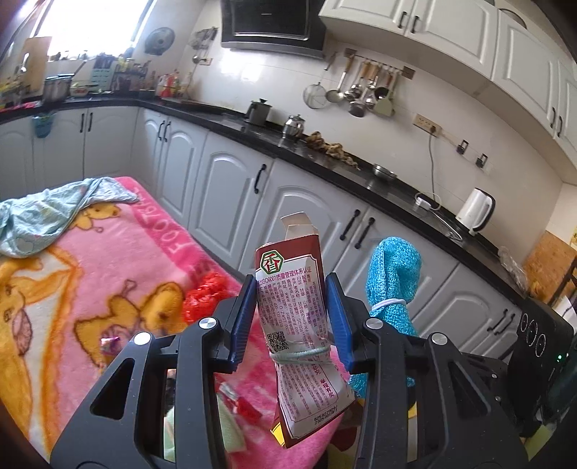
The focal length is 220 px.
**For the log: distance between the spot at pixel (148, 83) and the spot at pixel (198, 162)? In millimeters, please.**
1332 mm

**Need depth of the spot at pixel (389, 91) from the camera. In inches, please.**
37.7 in

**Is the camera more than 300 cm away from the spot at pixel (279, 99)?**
no

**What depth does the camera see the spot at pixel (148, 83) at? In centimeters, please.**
138.3 cm

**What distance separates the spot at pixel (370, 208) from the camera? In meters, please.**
0.713 m

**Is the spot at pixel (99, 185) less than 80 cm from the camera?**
yes

